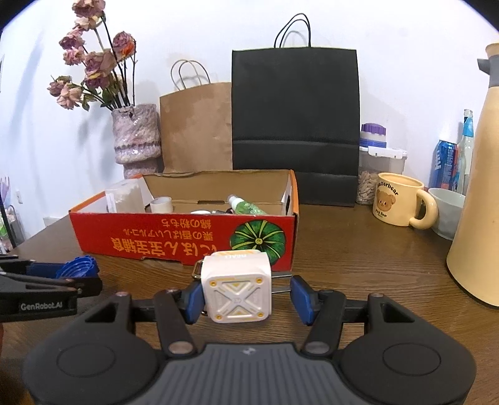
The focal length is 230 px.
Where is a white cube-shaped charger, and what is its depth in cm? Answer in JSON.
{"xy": [236, 279], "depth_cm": 12.3}
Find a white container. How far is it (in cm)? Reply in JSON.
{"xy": [375, 159], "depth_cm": 39.7}
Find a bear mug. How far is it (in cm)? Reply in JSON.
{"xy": [399, 194], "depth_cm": 33.3}
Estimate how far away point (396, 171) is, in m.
0.397
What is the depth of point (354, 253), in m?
0.287
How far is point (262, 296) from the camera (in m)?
0.127
